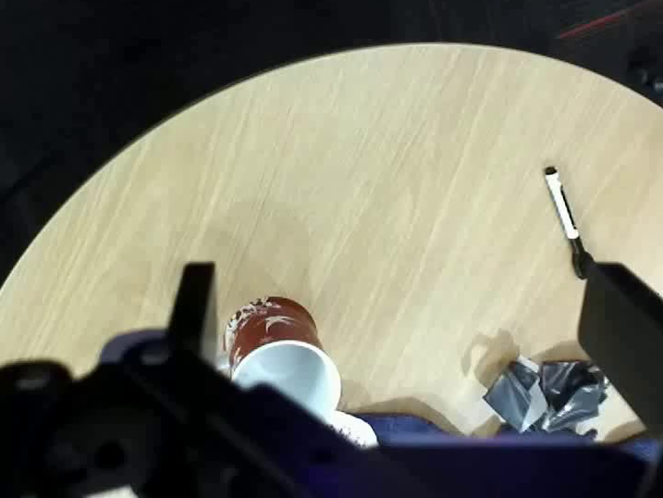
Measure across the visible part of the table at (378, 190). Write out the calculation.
Actual span ≈ 35.5 cm
Edges: (377, 409), (380, 46)
Apparent span = √((380 - 377)² + (409 - 46)²) = 363 px
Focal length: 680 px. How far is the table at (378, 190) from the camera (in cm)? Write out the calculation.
Distance from the camera = focal length · actual span / apparent span = 680 · 35.5 / 363 = 66.5 cm
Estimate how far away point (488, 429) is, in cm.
70.7
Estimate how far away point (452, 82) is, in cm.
60.7
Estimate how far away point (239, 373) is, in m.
0.563
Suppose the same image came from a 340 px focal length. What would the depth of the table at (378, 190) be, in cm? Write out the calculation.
Distance from the camera = focal length · actual span / apparent span = 340 · 35.5 / 363 = 33.3 cm
